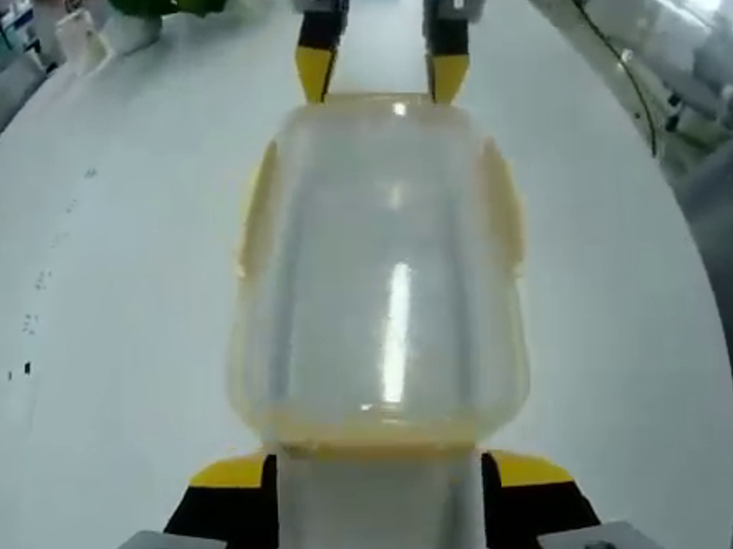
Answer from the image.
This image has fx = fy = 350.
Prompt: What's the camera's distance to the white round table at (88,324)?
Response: Around 19.7 centimeters

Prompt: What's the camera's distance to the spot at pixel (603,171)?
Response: Around 25.4 centimeters

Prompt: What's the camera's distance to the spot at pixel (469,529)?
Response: Around 13.9 centimeters

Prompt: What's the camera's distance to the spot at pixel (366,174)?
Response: Around 24.6 centimeters

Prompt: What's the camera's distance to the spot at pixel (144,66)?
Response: Around 39.4 centimeters

